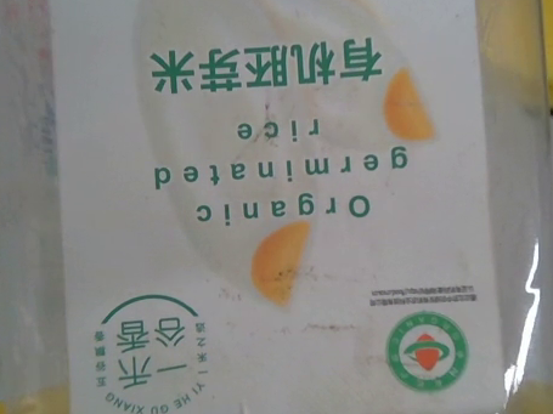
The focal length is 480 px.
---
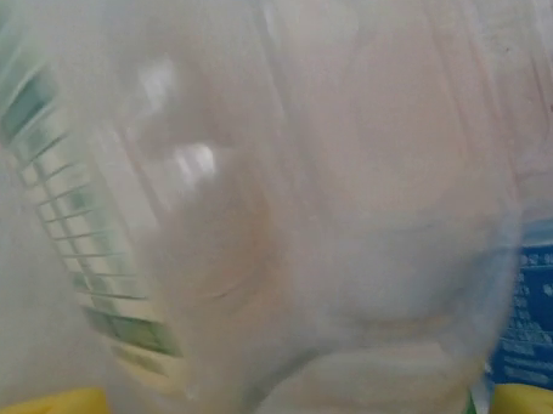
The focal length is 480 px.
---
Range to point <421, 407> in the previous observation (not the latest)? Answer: roughly 2.5 inches
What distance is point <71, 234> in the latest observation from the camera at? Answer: roughly 3.8 inches
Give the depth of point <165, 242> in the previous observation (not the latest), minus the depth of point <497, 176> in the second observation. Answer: -2.9 inches
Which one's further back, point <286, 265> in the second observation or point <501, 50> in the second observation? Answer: point <501, 50> in the second observation
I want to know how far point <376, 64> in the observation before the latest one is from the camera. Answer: roughly 2.7 inches
